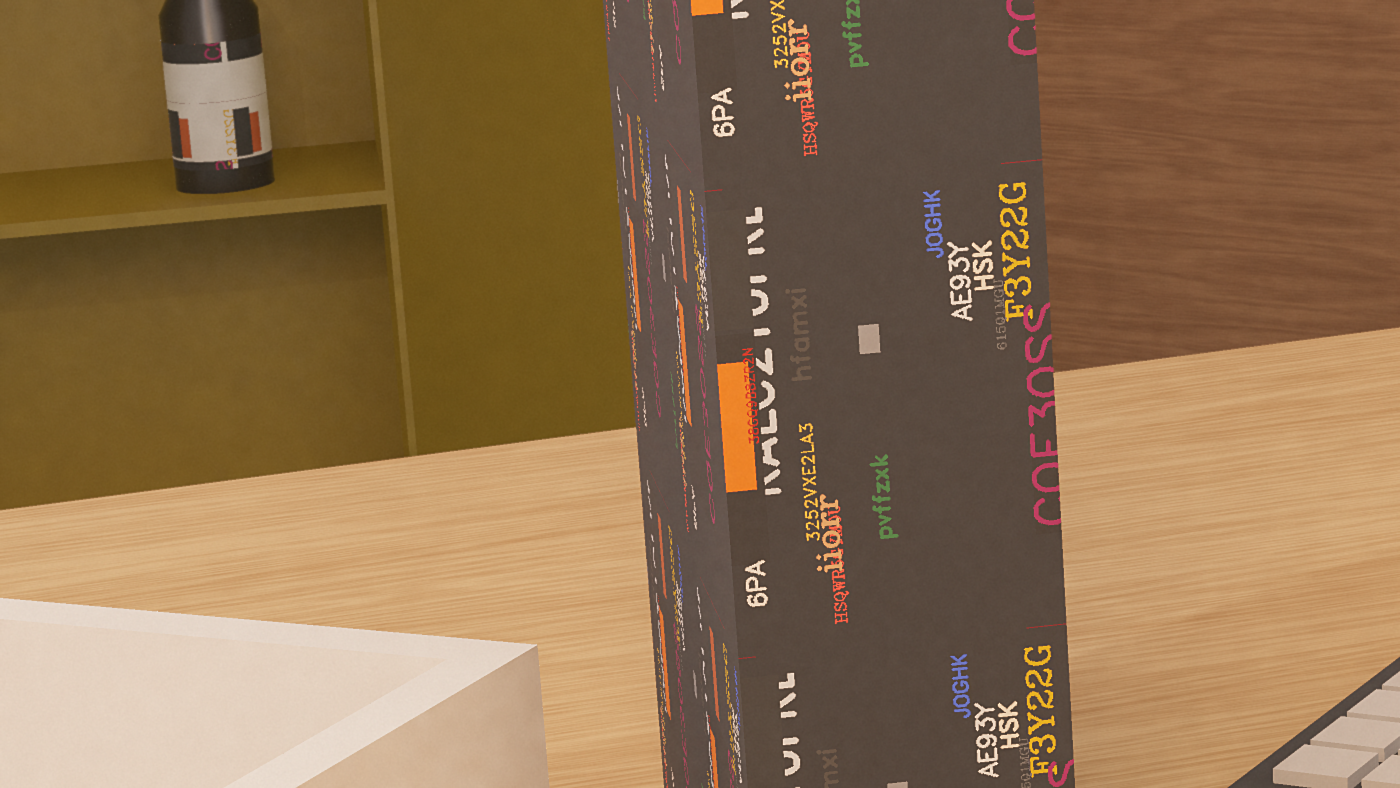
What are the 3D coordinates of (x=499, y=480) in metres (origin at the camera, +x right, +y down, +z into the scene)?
(-0.057, 0.024, 1.148)

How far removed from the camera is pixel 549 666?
3.191 feet

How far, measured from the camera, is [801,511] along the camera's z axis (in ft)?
2.293

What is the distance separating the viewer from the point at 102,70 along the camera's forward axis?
264.4cm

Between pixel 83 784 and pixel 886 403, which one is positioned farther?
pixel 83 784

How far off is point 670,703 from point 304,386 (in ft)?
6.188

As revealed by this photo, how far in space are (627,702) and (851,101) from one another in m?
0.287

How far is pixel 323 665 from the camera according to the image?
0.741m

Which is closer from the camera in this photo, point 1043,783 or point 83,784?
point 1043,783

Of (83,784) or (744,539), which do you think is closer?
(744,539)

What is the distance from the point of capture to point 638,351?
833 millimetres

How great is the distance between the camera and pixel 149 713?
763mm

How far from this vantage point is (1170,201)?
3403 mm

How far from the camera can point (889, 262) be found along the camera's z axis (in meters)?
0.691

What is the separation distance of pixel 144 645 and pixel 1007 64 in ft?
0.658

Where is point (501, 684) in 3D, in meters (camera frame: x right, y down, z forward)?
(-0.035, 0.052, 0.722)

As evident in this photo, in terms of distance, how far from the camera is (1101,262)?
11.355 ft

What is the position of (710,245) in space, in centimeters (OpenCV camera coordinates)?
(0.2, -2.5, 68.6)

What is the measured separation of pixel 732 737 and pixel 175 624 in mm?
112

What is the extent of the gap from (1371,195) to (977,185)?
8.662 feet

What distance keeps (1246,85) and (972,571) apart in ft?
8.762
